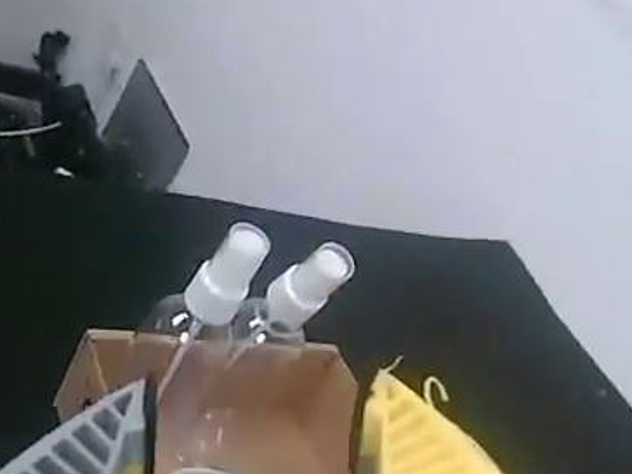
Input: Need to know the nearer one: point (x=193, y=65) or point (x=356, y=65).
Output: Closer: point (x=356, y=65)
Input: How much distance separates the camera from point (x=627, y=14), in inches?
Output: I'd say 30 inches.
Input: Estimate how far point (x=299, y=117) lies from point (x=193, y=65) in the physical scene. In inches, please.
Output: approx 13 inches
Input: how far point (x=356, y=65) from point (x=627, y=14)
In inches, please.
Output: That's roughly 15 inches.
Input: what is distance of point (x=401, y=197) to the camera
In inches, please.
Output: Roughly 39 inches.
